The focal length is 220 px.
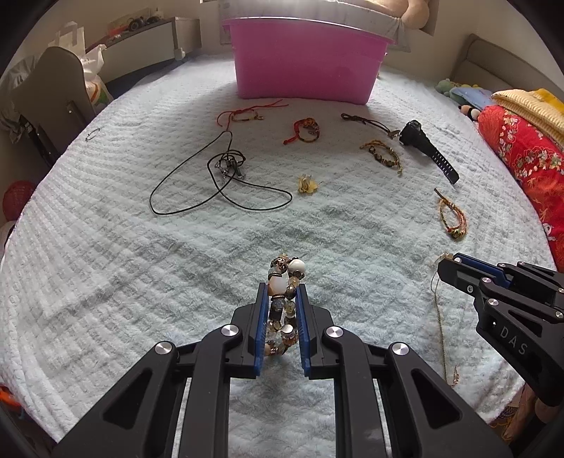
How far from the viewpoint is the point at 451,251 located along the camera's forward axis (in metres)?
0.193

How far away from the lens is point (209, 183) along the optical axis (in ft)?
0.758

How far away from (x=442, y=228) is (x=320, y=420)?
24.2 centimetres

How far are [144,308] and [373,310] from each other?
0.188m

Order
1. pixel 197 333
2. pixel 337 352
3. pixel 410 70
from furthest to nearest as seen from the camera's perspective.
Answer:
pixel 410 70, pixel 197 333, pixel 337 352

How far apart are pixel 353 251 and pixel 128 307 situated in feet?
0.676

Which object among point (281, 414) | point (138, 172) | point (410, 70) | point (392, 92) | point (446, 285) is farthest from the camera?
point (410, 70)

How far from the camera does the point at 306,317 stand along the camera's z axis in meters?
0.085

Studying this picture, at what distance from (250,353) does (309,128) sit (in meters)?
0.332

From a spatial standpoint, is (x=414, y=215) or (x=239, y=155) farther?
(x=239, y=155)

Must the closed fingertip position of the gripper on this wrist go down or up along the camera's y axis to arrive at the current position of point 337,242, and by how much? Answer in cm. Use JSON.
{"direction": "up", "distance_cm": 2.9}

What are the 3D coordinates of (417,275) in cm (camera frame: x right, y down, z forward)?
(12.9, 3.7, 17.5)

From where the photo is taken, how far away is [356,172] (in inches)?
9.95

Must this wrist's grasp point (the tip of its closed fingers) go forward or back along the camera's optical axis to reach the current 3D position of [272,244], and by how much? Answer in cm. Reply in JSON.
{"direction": "forward", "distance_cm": 5.7}

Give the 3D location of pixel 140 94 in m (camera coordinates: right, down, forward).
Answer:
(-0.453, -0.454, 0.469)

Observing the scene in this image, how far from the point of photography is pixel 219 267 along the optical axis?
17.1 cm

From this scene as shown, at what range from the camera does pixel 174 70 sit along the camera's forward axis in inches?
25.29

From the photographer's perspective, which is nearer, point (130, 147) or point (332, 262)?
point (332, 262)

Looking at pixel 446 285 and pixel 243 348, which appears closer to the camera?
pixel 243 348

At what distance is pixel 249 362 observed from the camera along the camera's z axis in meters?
0.062

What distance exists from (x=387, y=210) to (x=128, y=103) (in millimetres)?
706

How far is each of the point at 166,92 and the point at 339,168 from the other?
0.549 metres

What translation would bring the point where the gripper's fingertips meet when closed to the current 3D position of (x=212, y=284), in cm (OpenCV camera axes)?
(-5.5, 0.4, 3.3)

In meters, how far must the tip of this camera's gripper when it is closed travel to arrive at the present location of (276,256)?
0.054

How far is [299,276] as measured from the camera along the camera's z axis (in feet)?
0.431

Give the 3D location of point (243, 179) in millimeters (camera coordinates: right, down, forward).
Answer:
(-43, -63, 236)

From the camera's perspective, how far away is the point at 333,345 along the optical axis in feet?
0.227
